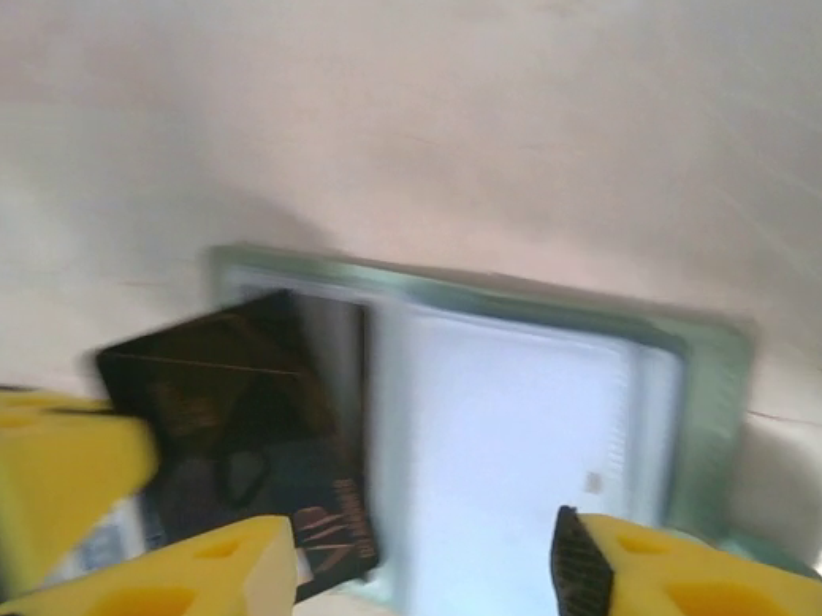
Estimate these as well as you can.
Ignoring sideways offset, the dark card at (225, 385) is ahead of the fingertips along the tool axis by 7.3 centimeters.
The dark card at (225, 385) lies to the gripper's left.
